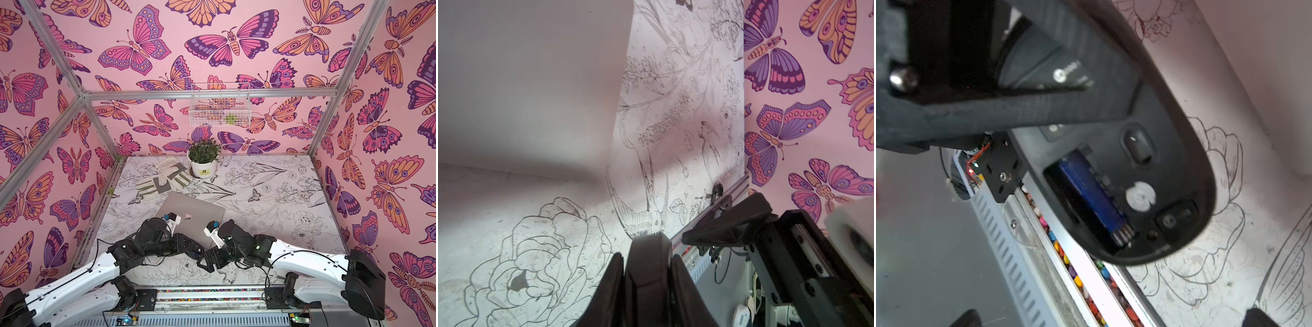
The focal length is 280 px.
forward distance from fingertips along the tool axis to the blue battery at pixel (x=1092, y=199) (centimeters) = 2.1
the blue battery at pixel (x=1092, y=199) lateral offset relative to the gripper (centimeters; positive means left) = 0.8
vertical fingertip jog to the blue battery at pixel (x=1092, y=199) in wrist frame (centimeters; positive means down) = -3.4
